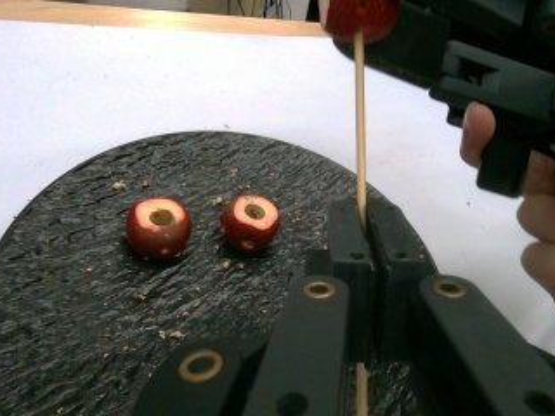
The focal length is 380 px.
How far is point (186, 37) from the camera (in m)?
0.374
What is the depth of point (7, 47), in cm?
27.4
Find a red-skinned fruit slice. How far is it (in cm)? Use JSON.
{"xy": [349, 21], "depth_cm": 9.8}
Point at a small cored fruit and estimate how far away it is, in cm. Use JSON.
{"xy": [158, 217], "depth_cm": 18.0}
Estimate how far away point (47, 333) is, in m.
0.137
